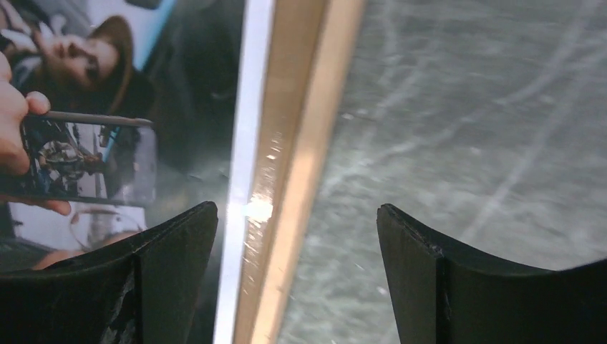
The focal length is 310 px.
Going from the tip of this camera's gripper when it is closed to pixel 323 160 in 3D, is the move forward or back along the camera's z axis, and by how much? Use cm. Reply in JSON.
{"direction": "forward", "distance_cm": 7.8}

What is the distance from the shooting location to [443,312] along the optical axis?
0.08 metres

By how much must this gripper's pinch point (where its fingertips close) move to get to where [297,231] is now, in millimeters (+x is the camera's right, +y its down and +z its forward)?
(-3, 29, 95)

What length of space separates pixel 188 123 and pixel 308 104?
8.8 cm

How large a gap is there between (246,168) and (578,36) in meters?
0.23

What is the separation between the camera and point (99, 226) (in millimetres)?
254

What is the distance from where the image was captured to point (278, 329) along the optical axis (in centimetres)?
27.2

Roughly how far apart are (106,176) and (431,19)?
261 millimetres

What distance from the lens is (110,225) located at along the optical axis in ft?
0.83

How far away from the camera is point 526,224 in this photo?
0.752 feet

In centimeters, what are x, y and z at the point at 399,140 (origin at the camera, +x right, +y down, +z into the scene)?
(6.4, -2.1, 21.9)

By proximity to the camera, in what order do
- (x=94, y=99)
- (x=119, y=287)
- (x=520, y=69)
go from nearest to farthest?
(x=119, y=287)
(x=520, y=69)
(x=94, y=99)

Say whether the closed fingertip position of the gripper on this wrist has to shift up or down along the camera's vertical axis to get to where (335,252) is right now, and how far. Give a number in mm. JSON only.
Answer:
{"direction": "down", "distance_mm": 47}

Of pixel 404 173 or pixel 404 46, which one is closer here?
pixel 404 46

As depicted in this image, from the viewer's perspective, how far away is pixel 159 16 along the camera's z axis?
8.00 inches

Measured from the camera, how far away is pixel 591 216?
8.81 inches

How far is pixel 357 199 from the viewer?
0.23 meters

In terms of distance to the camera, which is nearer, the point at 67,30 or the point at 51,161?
the point at 67,30

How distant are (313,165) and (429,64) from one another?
10.4 cm

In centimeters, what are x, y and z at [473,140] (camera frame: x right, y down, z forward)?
(11.5, -2.1, 21.5)

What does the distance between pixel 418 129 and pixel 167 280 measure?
0.593 ft

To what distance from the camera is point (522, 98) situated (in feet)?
0.67

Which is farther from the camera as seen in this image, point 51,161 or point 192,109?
point 51,161

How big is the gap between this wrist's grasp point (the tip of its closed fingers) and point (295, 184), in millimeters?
84

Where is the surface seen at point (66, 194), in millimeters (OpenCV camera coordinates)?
(-196, 19, 248)

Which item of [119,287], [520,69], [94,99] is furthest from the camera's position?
[94,99]

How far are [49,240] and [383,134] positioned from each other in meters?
0.29
